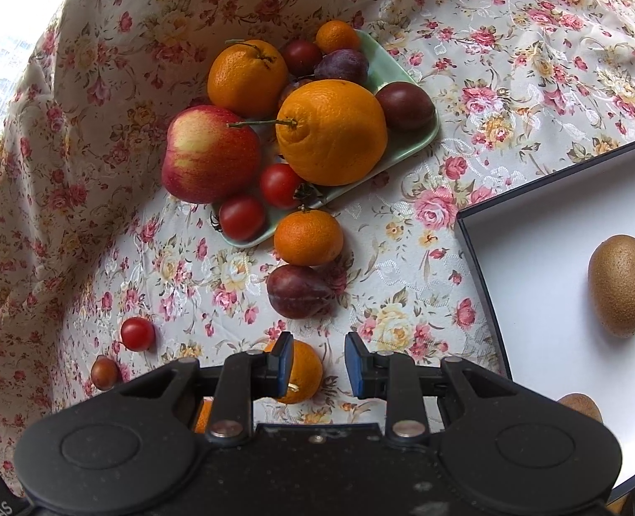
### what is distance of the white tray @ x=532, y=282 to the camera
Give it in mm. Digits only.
151

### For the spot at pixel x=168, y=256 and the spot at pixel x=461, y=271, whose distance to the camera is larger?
spot at pixel x=168, y=256

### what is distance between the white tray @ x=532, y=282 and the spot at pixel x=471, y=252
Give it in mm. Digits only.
59

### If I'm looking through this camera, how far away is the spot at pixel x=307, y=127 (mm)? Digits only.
149

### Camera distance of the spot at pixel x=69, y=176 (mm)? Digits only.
223

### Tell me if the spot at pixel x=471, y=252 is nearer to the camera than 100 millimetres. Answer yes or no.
No

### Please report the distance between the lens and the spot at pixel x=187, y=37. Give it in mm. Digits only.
182

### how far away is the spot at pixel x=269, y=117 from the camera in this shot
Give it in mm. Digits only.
229

